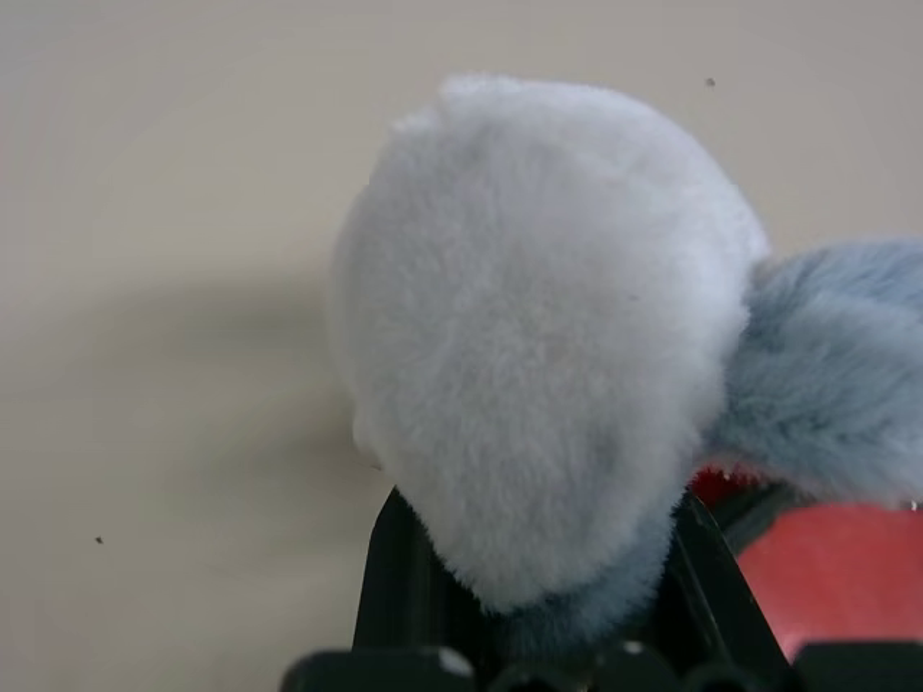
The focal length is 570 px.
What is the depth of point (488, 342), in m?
0.061
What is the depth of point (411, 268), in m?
0.068
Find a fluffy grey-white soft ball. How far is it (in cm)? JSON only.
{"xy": [540, 333], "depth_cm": 6.0}
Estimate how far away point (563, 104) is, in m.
0.071
